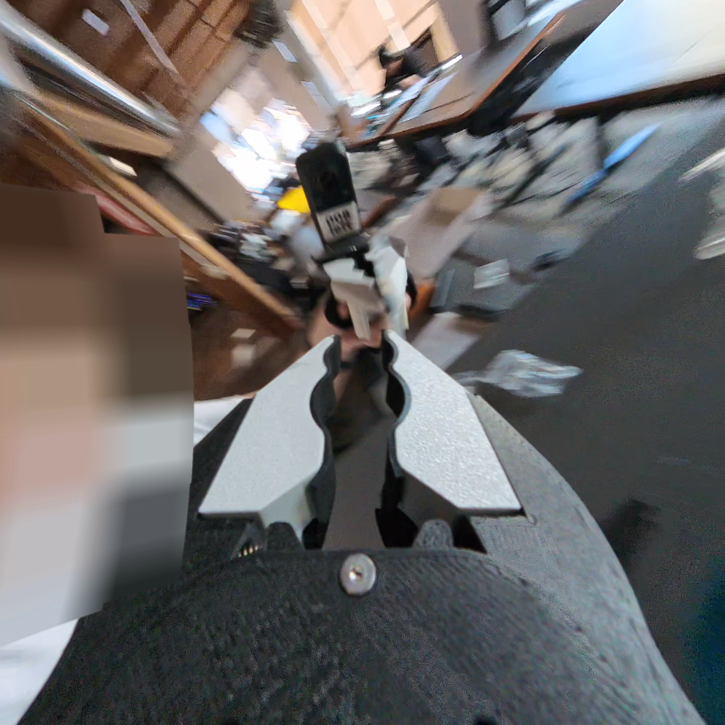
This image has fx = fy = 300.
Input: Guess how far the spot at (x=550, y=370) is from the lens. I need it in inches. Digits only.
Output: 10.0
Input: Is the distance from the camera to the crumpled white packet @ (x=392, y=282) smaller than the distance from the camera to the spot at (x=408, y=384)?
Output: No.
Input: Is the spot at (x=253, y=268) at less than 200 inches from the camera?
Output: Yes.
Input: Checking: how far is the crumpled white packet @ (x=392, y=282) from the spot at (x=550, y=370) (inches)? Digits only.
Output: 6.3
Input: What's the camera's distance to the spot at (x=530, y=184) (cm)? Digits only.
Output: 231.3
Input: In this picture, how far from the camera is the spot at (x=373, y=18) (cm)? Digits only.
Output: 497.8
